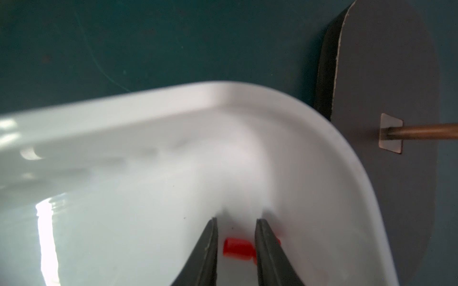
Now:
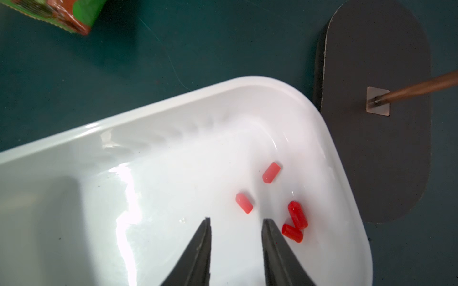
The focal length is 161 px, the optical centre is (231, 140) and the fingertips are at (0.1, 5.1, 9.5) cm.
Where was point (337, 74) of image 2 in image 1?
[350, 92]
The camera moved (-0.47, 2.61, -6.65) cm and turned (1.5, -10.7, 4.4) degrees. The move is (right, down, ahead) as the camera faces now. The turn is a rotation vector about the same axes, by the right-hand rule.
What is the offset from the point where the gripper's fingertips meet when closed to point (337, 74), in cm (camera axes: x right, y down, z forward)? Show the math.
In image 1: (350, 92)
Lens distortion: small
With the camera's turn undone = (350, 92) rotated by (-1.5, 10.7, -4.4) degrees = (398, 77)
Shift in x = 398 − 337 = 61 px
Pixels from centre = 398 − 231 = 167 px
Depth = (focal length × move right − pixels from centre × move ahead) / shift = (161 × (-0.47) − 167 × (-6.65)) / 61 = (-75.67 − (-1110.55)) / 61 = 1034.88 / 61 = 17.0 cm
Right of the camera ≈ 11.2 cm
Down from the camera ≈ -6.4 cm
Offset = (right, down, depth) − fingertips = (11.2, -6.4, 17.0) − (0.1, 5.1, 9.5) = (11.1, -11.5, 7.5) cm
Between the fingers? no
